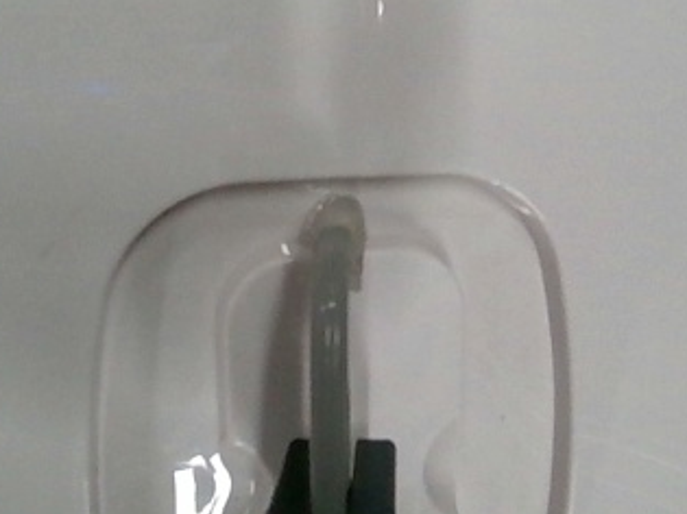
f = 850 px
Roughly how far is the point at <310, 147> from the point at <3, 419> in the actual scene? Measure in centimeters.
7.5 cm
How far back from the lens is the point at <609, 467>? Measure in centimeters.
18.6 cm
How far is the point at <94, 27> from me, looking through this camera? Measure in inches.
5.7 in
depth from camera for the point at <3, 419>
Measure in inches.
6.3 in
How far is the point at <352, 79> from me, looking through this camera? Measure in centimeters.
15.3 cm
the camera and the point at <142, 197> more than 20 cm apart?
no
